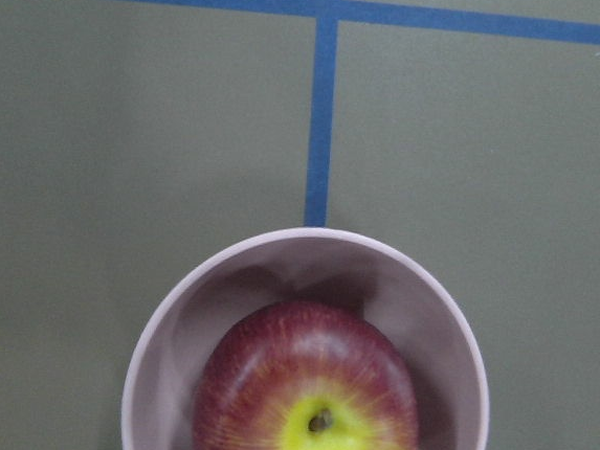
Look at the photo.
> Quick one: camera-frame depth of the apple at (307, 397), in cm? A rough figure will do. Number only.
16
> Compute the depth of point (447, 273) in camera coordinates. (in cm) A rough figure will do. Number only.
22
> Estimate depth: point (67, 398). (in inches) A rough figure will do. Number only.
8
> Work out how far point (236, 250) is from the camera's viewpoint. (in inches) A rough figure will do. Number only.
6
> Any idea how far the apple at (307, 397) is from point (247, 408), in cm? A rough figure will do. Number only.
2
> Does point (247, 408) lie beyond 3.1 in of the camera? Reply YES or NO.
YES
